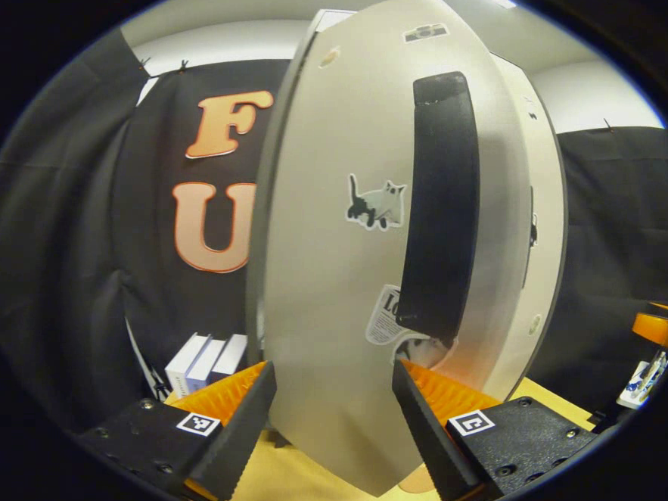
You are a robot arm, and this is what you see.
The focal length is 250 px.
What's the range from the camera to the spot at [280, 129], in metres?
0.251 m

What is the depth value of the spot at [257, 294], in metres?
0.267 m

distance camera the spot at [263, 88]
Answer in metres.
0.687 m

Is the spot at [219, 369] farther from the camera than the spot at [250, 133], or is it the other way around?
the spot at [250, 133]

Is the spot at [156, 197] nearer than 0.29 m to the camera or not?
no

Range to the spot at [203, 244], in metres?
0.678 m

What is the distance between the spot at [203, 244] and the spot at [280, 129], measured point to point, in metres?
0.566 m

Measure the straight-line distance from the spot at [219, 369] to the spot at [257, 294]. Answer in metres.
0.163 m

